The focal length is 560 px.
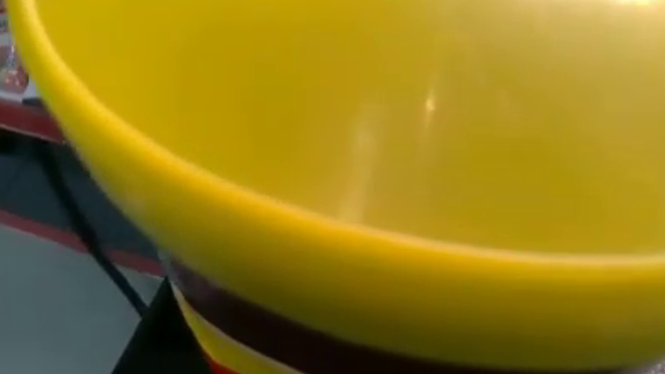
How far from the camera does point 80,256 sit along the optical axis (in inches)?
42.01

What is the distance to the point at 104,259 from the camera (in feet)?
3.406

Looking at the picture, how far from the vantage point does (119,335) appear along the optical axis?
0.981 meters

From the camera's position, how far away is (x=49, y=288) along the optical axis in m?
1.040

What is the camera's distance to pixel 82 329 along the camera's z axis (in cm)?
99.2

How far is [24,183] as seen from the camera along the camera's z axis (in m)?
1.116

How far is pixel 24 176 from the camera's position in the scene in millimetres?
1122

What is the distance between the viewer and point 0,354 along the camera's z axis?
984 mm
